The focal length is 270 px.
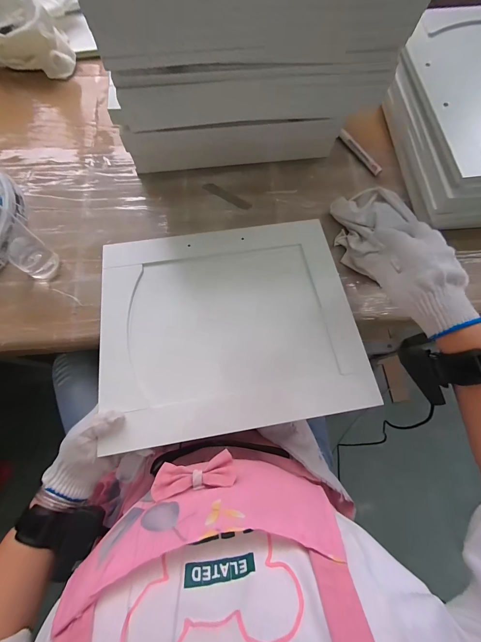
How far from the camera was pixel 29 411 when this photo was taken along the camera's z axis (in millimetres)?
1313

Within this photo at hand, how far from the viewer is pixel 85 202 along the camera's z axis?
0.50m

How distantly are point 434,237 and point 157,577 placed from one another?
442 millimetres

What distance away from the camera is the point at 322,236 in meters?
0.48

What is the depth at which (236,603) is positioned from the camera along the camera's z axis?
0.19 metres

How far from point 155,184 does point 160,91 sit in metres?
0.16

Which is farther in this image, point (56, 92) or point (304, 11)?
point (56, 92)

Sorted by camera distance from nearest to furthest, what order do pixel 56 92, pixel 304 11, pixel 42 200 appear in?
pixel 304 11
pixel 42 200
pixel 56 92

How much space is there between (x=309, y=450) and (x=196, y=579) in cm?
28.1

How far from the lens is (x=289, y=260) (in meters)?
0.48

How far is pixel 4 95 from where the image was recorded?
0.60 meters

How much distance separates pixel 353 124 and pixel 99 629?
81.3cm

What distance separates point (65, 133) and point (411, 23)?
65.6cm

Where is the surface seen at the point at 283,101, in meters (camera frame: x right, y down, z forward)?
(0.073, -0.373, 0.459)

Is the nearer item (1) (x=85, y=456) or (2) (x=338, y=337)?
(1) (x=85, y=456)

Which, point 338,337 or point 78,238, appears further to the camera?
point 78,238

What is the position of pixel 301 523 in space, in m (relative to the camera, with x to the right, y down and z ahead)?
(0.053, 0.176, 0.235)

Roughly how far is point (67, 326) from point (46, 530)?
282 millimetres

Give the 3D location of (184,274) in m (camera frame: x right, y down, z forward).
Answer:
(-0.100, -0.083, 0.481)

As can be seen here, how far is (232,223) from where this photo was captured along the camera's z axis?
49.2 cm

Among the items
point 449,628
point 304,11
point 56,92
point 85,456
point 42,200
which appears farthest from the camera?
point 56,92

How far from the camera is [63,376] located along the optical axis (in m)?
0.49

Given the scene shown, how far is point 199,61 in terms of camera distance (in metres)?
0.40
